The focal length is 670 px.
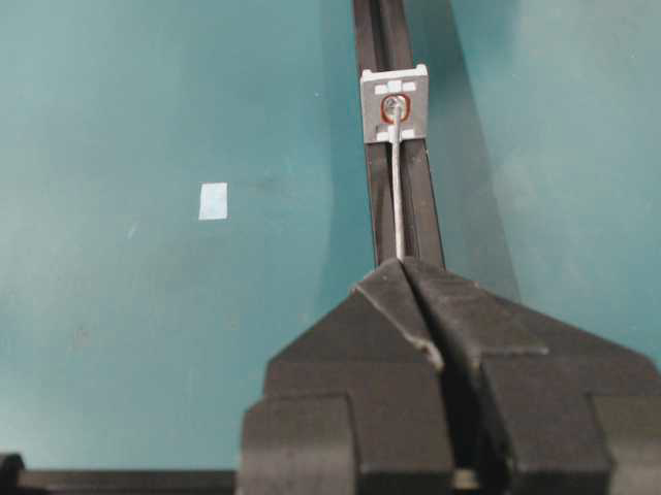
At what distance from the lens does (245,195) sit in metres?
0.259

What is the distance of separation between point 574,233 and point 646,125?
0.201ft

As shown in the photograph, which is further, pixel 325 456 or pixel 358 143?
pixel 358 143

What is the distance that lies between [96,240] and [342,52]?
5.32 inches

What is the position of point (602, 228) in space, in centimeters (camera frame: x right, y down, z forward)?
(9.7, -1.0, 23.5)

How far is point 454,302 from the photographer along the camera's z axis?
0.364ft

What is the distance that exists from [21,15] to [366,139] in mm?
222

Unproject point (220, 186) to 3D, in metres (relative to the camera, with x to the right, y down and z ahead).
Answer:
(-0.042, -0.028, 0.263)

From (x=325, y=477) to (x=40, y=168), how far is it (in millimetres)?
247

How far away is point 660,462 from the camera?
7.0cm

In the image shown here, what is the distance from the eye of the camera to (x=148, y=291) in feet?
0.783

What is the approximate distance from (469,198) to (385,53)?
0.202 feet

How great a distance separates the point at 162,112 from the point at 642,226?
0.196 m

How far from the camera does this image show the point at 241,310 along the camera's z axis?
0.230 metres

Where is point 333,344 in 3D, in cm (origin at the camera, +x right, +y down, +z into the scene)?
(0.1, 1.2, 9.3)

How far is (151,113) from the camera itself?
0.289 meters

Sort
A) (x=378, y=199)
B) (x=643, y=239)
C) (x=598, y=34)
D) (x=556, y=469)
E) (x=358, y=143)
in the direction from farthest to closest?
(x=598, y=34), (x=358, y=143), (x=643, y=239), (x=378, y=199), (x=556, y=469)

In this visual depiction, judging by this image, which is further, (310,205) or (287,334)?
(310,205)

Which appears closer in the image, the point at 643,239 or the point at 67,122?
the point at 643,239

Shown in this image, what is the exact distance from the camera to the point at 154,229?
0.833 ft

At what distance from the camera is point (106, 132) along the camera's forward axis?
11.23 inches

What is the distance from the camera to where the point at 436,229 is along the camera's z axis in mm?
197

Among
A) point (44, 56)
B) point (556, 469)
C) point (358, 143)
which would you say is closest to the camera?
point (556, 469)
